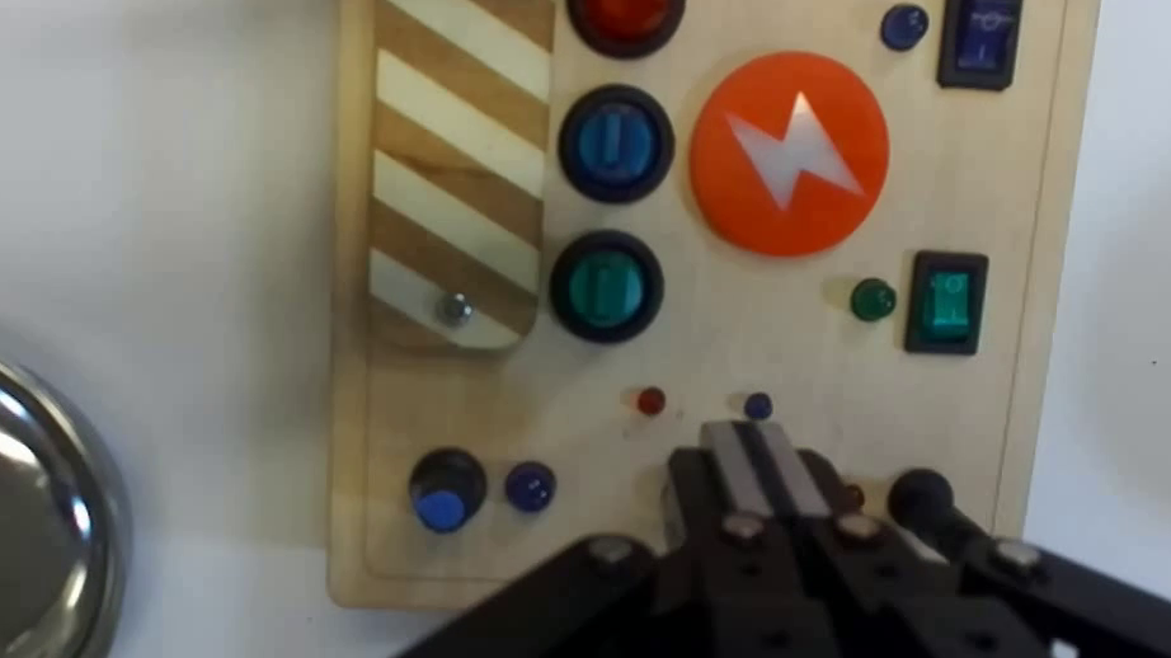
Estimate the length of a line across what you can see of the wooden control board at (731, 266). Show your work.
Physical size ≈ 14.7 cm
Edges: (335, 266), (1059, 266)
Apparent size = 1059 - 335 = 724 px
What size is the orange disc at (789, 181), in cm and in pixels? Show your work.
Physical size ≈ 3.9 cm
Edges: (789, 52), (789, 255)
Apparent size = 255 - 52 = 203 px
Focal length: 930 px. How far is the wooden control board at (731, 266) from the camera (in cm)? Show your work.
Depth = focal length × physical size / apparent size = 930 × 14.7 / 724 = 18.9 cm
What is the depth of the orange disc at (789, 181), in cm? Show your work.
Depth = focal length × physical size / apparent size = 930 × 3.9 / 203 = 17.9 cm
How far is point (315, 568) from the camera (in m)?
0.221
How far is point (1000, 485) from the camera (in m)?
0.201
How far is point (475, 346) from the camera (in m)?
0.183
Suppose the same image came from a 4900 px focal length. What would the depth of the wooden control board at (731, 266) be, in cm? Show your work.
Depth = focal length × physical size / apparent size = 4900 × 14.7 / 724 = 99.5 cm
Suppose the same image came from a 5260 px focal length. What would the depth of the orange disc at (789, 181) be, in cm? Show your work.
Depth = focal length × physical size / apparent size = 5260 × 3.9 / 203 = 101.1 cm
